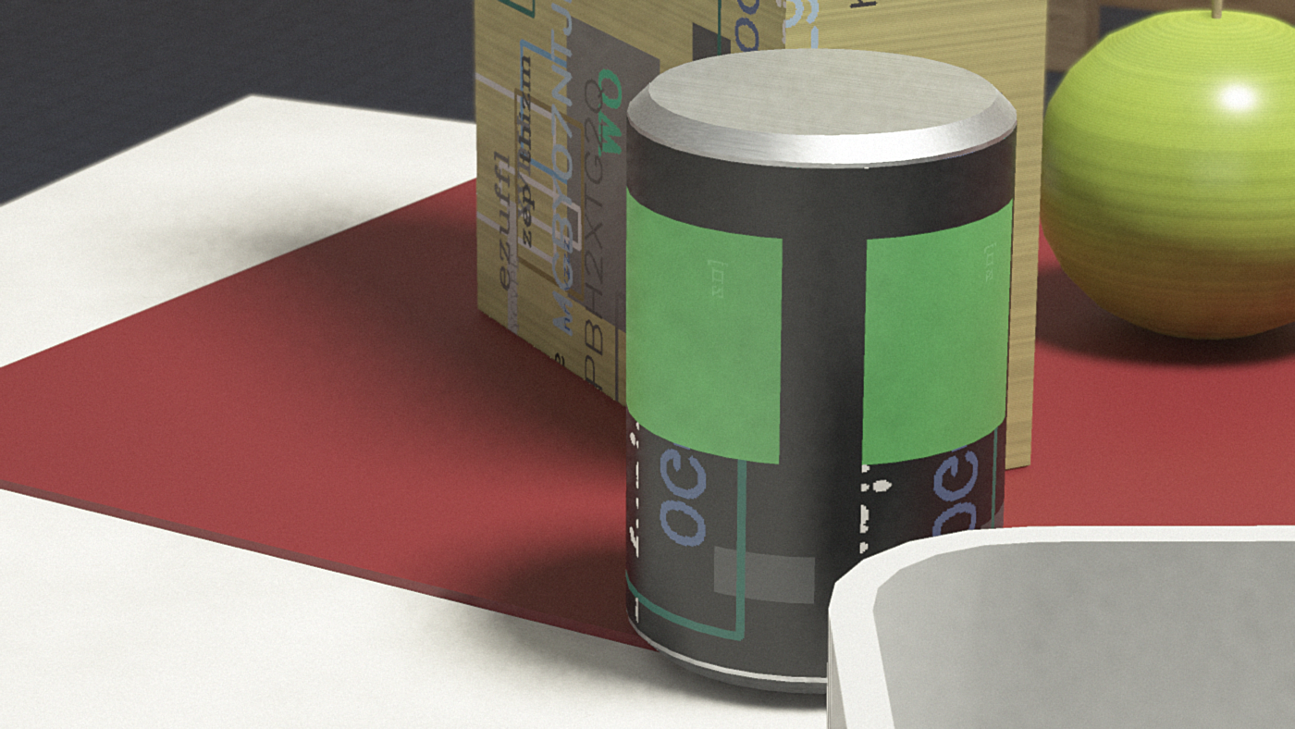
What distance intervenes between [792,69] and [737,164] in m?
0.050

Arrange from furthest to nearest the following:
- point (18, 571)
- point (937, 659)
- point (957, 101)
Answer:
point (18, 571) → point (957, 101) → point (937, 659)

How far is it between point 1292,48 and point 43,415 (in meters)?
0.305

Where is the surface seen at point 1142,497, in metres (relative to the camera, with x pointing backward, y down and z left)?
(-0.858, 0.029, -0.107)

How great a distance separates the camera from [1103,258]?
0.937 metres

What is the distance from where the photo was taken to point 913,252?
0.727 metres

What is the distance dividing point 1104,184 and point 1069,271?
0.033 meters

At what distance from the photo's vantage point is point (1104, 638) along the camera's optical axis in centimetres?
69.4

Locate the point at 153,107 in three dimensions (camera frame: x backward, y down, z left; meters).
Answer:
(-4.156, -0.269, 0.519)

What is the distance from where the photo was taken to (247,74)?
429.1 centimetres

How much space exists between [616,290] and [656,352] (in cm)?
16.0

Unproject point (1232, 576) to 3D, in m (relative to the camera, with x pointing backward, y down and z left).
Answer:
(-0.691, 0.037, -0.102)

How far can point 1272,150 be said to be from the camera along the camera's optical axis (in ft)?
3.015

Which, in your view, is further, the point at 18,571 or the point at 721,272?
the point at 18,571

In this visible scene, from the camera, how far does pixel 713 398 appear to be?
2.423 feet

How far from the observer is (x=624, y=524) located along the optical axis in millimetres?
841

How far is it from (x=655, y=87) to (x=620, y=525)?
123 millimetres

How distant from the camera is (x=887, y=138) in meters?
0.721

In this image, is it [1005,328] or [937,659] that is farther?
[1005,328]

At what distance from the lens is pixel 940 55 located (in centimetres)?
83.3

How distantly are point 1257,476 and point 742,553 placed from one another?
17.1 centimetres

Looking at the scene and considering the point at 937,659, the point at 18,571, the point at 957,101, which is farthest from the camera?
the point at 18,571
